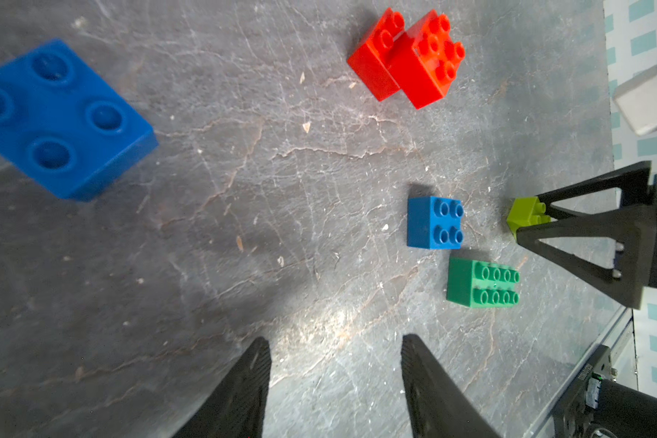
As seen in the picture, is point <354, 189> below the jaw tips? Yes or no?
No.

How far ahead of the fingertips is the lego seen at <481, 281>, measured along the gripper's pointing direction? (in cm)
7.8 centimetres more.

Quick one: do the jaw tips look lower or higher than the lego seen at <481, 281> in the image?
The jaw tips are lower in the image.

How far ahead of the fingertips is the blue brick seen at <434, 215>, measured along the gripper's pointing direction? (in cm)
7.7 centimetres more.

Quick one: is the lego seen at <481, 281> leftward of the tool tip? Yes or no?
no

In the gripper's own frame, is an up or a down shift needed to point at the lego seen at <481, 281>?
For pointing at the lego seen at <481, 281>, the required vertical shift in the gripper's frame is down.

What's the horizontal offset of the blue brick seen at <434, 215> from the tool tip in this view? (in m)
For the blue brick seen at <434, 215>: 0.065 metres right.

